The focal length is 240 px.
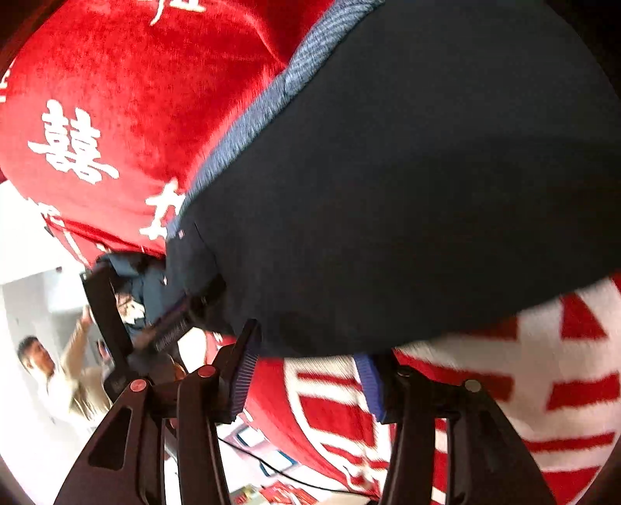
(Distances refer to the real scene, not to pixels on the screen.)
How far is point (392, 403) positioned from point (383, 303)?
5.5 cm

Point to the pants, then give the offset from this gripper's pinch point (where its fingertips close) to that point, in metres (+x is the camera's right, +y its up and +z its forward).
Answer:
(408, 194), offset (0.044, 0.066, -0.033)

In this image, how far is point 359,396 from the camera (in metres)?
0.14

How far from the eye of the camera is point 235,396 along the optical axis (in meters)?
0.08

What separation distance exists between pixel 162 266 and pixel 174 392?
748mm

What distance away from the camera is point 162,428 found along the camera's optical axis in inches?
2.33

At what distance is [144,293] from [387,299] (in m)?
0.81

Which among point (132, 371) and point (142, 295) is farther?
point (142, 295)

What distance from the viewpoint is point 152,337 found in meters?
0.16

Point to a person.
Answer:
[51,373]

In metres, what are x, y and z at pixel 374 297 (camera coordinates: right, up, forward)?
(0.034, -0.018, 0.116)

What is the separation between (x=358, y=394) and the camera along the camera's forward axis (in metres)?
0.14

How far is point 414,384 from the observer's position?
2.68 inches

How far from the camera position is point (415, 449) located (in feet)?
0.14

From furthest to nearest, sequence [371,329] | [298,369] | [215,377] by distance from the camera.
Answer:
1. [298,369]
2. [371,329]
3. [215,377]

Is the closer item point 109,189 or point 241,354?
point 241,354

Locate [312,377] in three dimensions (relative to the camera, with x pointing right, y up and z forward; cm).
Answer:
(0.5, -8.9, 17.0)

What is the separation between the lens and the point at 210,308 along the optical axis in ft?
0.66

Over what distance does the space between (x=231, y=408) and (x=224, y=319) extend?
0.480ft
